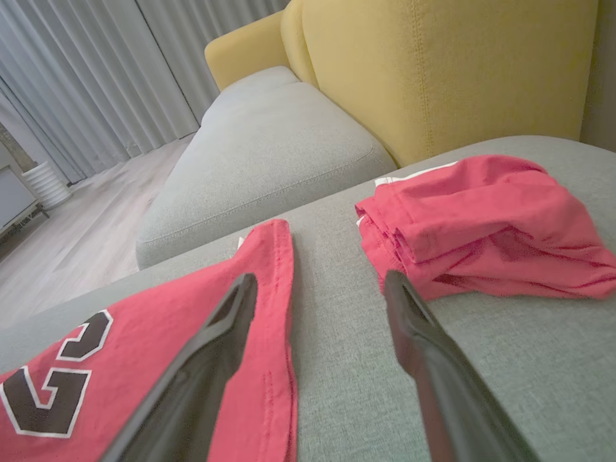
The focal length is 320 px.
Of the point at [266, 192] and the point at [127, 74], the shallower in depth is the point at [266, 192].
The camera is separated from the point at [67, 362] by 241 millimetres.
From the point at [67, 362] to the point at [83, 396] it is 36 millimetres.
